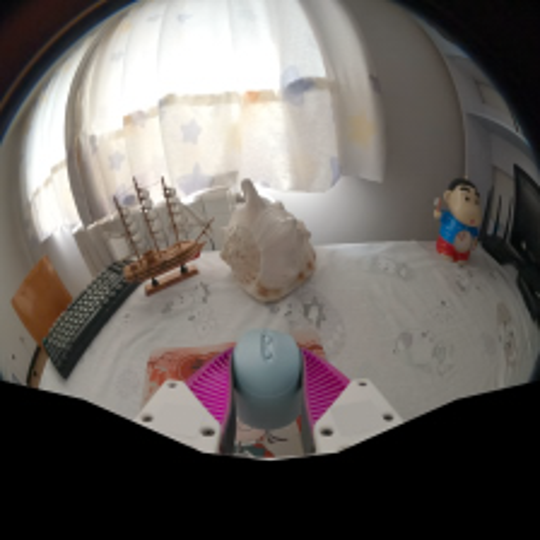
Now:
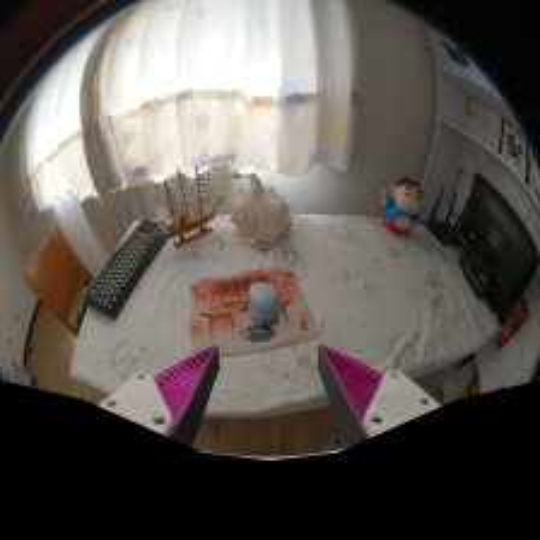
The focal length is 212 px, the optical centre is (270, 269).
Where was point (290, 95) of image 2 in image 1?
[293, 82]
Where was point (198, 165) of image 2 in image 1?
[190, 187]
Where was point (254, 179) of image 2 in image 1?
[248, 188]
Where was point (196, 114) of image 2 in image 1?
[182, 123]
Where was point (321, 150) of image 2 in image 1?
[347, 158]
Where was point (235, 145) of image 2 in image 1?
[235, 160]
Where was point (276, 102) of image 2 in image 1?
[277, 96]
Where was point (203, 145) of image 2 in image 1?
[194, 162]
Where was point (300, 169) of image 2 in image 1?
[321, 181]
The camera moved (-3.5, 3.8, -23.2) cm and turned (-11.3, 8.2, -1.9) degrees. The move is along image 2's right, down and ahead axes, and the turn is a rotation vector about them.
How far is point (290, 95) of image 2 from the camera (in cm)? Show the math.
Match in image 1: (293, 82)
Lens distortion: too large to triangulate
Depth by eye ≈ 50.7 cm
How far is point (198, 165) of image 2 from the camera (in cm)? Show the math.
Match in image 1: (190, 187)
Lens distortion: too large to triangulate
Depth by eye ≈ 71.1 cm
